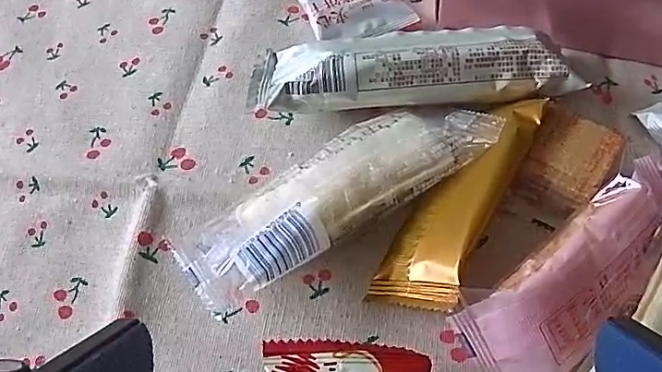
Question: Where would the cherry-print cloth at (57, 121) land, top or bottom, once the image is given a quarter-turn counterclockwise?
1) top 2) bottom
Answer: 2) bottom

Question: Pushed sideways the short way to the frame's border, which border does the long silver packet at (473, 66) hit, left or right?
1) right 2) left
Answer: 1) right

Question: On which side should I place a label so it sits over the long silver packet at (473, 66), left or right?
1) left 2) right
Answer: 2) right

